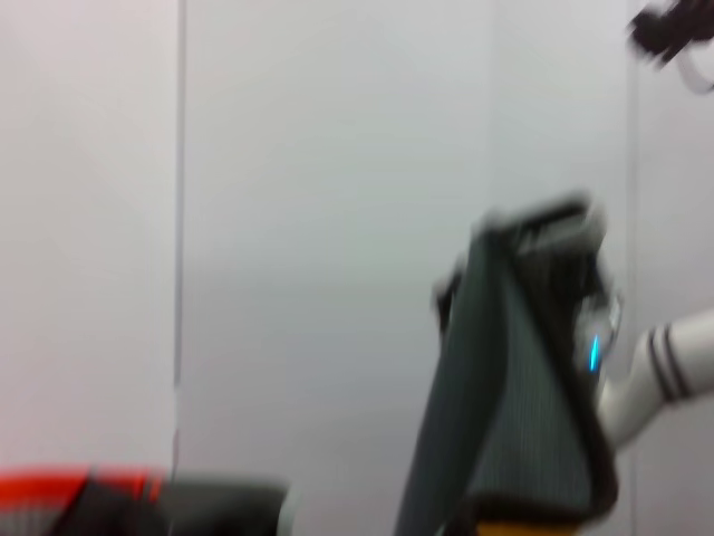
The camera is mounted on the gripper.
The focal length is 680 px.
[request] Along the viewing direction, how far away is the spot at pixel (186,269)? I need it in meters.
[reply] Approximately 0.859 m.
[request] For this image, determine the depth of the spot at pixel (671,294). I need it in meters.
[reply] The camera is 0.834 m from the spot at pixel (671,294).
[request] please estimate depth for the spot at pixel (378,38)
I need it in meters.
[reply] About 0.855 m.
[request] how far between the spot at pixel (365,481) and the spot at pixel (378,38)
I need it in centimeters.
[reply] ~54.9 cm
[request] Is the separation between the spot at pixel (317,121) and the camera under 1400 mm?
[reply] Yep.
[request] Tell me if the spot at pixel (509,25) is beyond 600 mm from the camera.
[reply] Yep.
